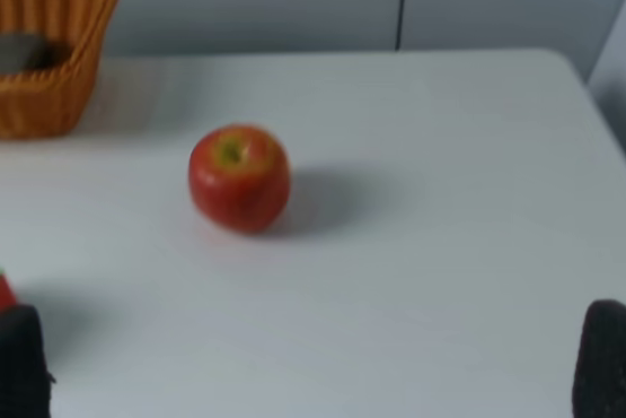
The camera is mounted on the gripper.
Since the red apple won't move, the wicker basket at [11, 51] must go to the right in the image to meet it.
Toward the wicker basket at [11, 51], the red apple must move in the image in this vertical direction: up.
